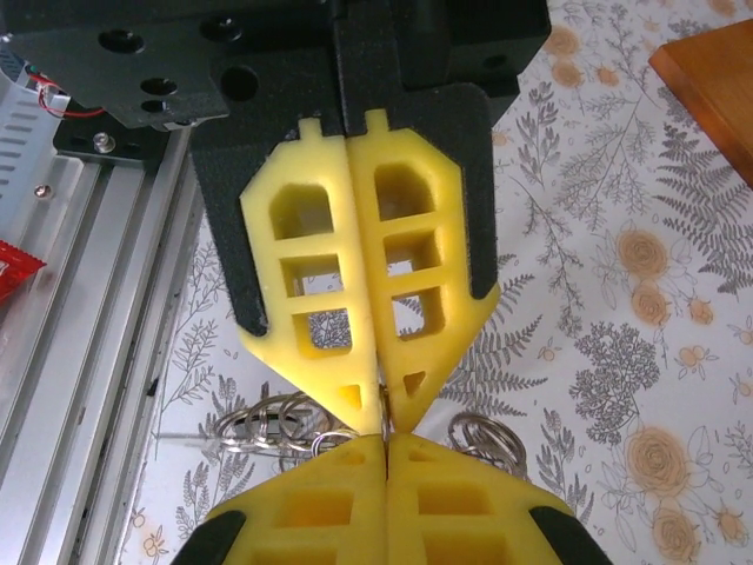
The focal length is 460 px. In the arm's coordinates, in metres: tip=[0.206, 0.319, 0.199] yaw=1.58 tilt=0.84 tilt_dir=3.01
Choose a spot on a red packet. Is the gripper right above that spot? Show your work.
Red packet: at (19, 265)
Spot straight below the gripper: (335, 466)
Error right in the image ~ -0.190 m
Error up in the image ~ 0.112 m
Image right, in the arm's axes = (cos(yaw), sin(yaw)) = (cos(1.58), sin(1.58)) = (-0.009, 1.000)
Image up, in the arm's axes = (-sin(yaw), cos(yaw)) = (-1.000, -0.009)
Move = error right * image right + error up * image up = -0.190 * (-0.009, 1.000) + 0.112 * (-1.000, -0.009) = (-0.110, -0.191) m
New position = tip + move = (0.206, 0.319) + (-0.110, -0.191) = (0.096, 0.128) m
Length of the move = sqrt((-0.110)**2 + (-0.191)**2) = 0.220 m
Lined up (within 0.02 m)? 0.220 >= 0.02, so no
